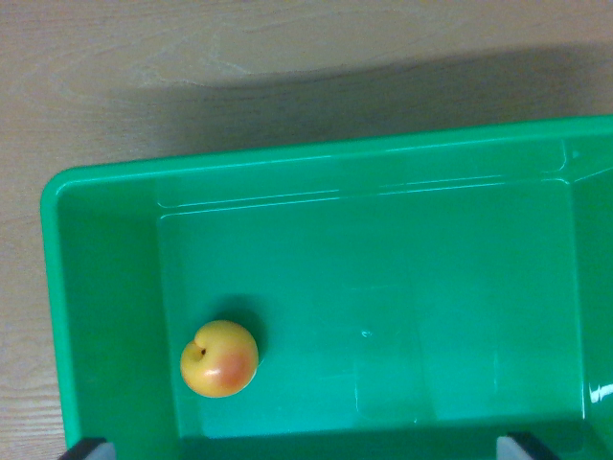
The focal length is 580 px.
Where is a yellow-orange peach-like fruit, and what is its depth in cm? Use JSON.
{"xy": [219, 358], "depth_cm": 45.0}
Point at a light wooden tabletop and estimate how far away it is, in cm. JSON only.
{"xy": [192, 57], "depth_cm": 49.3}
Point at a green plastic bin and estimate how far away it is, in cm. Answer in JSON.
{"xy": [106, 287], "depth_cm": 42.6}
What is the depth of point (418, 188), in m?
0.482
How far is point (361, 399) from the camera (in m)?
0.497
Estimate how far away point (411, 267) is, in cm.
48.8
